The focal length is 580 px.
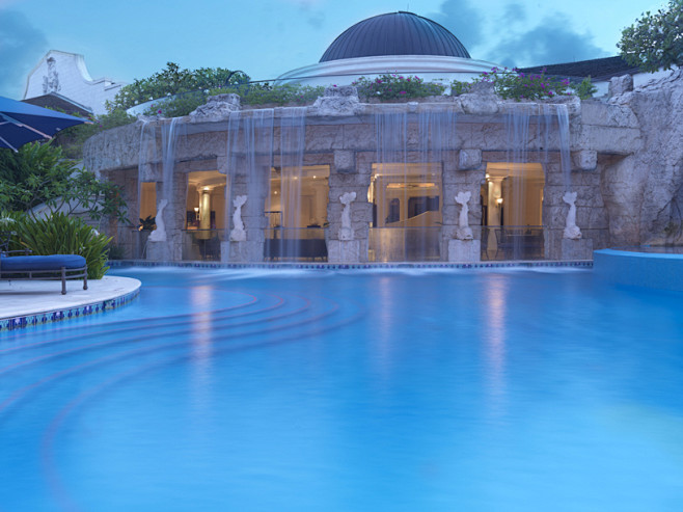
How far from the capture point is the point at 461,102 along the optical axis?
14344 mm

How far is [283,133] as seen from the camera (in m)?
15.5

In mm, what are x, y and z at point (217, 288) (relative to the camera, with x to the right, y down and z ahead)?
(-2192, 569, 10312)

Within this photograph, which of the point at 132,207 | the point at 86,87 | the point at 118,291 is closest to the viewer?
the point at 118,291

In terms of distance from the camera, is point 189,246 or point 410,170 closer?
point 189,246

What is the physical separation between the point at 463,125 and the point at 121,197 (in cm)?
1111

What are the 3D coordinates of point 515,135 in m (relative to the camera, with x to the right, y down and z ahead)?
(4.55, -3.15, 15.28)

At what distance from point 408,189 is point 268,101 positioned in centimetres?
1028

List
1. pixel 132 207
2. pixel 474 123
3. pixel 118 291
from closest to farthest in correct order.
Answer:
pixel 118 291, pixel 474 123, pixel 132 207

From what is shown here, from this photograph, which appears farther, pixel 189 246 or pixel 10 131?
pixel 189 246

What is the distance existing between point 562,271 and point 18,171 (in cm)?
1572

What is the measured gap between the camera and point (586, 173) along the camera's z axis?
1656 centimetres

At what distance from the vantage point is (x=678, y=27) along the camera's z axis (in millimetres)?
16203

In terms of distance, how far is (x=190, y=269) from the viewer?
50.3ft

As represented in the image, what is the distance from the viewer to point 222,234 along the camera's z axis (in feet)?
56.9

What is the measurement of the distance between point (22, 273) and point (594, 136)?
13831 millimetres

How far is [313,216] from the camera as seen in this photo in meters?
27.3

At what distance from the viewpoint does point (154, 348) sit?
5242 mm

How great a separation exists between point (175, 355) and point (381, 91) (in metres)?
12.4

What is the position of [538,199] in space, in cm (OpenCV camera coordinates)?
(839, -239, 2489)

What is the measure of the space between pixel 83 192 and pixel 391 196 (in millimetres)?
12781

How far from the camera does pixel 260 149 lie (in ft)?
51.8

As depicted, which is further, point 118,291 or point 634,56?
point 634,56
